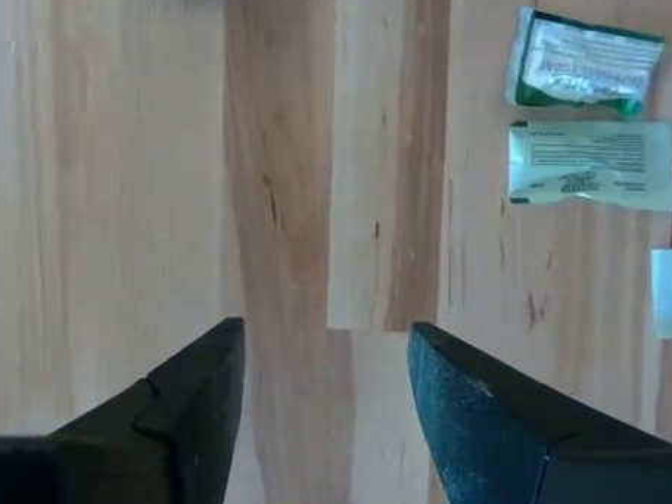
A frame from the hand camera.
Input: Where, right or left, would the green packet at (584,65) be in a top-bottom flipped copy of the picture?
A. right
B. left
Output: A
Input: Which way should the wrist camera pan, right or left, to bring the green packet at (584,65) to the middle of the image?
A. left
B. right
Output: B
